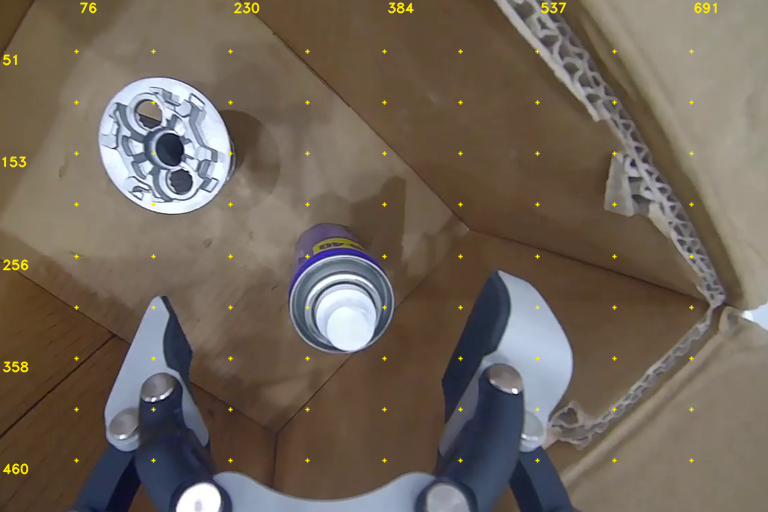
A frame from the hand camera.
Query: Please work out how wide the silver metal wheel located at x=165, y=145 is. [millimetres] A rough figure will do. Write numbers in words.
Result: fifty-nine millimetres
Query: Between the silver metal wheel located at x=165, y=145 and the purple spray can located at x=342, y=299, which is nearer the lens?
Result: the purple spray can
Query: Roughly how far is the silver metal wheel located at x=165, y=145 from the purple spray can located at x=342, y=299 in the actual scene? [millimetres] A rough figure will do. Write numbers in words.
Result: one hundred ten millimetres
